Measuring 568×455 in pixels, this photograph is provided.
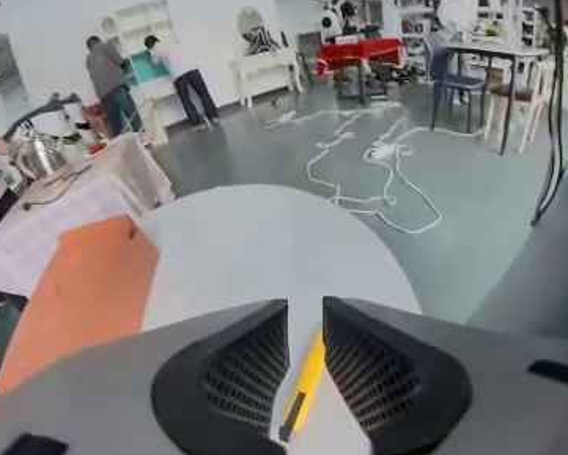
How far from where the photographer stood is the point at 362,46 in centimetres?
201.1

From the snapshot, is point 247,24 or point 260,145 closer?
point 260,145

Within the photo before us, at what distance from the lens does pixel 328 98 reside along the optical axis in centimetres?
280.7

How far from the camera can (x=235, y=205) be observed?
0.373 metres

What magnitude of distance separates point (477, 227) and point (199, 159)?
7.352 ft

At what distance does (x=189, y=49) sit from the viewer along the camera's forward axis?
2642mm

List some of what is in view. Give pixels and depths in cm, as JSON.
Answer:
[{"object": "round white table", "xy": [263, 241], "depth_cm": 31.0}]

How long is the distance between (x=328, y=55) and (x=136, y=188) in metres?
2.629

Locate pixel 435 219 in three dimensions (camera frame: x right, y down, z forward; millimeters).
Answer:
(748, -21, 1048)

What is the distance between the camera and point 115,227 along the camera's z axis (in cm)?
27.0

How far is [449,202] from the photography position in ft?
3.605

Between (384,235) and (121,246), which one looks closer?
(121,246)

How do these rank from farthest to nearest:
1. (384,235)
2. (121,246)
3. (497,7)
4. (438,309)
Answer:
1. (497,7)
2. (384,235)
3. (438,309)
4. (121,246)

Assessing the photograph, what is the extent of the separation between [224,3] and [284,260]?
13.092 ft

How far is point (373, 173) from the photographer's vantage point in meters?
1.418

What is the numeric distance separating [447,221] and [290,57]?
3.445 m

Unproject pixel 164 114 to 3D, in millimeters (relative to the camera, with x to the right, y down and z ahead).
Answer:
(-1733, -1550, 2961)

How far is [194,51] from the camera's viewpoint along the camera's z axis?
8.801ft
